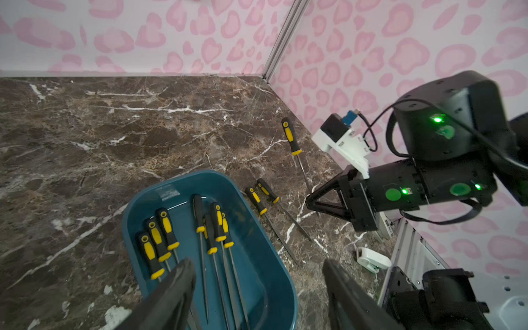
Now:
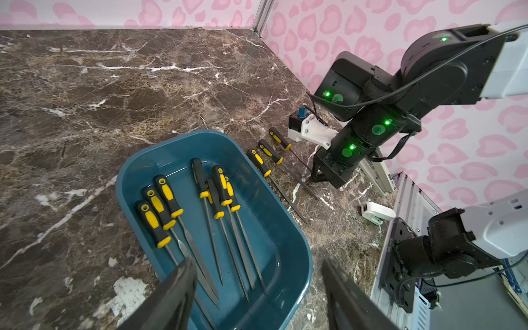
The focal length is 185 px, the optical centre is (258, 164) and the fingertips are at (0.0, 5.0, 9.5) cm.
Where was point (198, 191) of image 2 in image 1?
[195, 226]
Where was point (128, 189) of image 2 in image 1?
[132, 220]
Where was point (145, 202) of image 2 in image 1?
[145, 233]
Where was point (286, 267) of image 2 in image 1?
[273, 311]
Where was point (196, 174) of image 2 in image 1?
[195, 209]
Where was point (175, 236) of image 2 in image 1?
[168, 269]
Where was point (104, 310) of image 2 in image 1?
out of view
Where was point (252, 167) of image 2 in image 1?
[246, 207]
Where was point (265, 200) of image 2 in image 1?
[257, 238]
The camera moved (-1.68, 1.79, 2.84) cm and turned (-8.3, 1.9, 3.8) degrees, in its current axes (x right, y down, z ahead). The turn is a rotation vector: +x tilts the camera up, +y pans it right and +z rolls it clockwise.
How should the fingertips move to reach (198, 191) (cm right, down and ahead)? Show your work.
Match in image 1: (195, 226)
Lens distortion: small, but non-square pixels can throw off triangulation
Depth by eye ≈ 29.1 cm
Right of the camera ≈ -9.3 cm
Down from the camera ≈ 4.0 cm
From the fingertips = (right, down, depth) - fingertips = (-9.3, 4.0, 29.1) - (0.0, 5.0, 9.5) = (-9.3, -1.0, 19.6) cm
Between the fingers? no
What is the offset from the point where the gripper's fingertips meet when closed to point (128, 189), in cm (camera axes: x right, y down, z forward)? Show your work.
Match in image 1: (132, 220)
Lens distortion: small, but non-square pixels can throw off triangulation
Depth by eye ≈ 22.1 cm
Right of the camera ≈ -15.5 cm
Down from the camera ≈ 2.8 cm
From the fingertips = (right, down, depth) - fingertips = (-15.5, 2.8, 22.1) - (0.0, 5.0, 9.5) = (-15.5, -2.2, 12.6) cm
Between the fingers? no
